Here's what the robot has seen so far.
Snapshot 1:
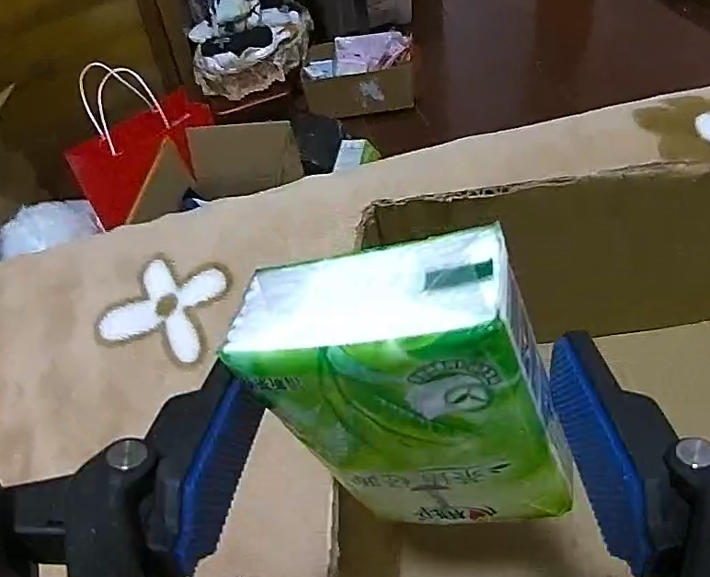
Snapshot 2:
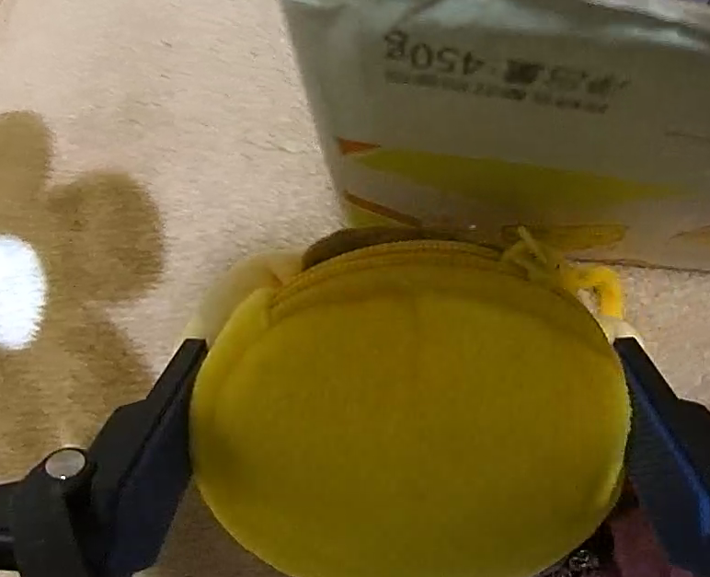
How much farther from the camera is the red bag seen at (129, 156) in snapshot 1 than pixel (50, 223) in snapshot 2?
600 millimetres
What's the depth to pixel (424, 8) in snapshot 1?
1615 millimetres
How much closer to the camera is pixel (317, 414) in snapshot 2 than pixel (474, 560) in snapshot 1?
125 millimetres
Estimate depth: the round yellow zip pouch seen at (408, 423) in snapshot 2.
93 millimetres
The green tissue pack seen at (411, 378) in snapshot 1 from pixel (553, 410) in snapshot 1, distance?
39 millimetres
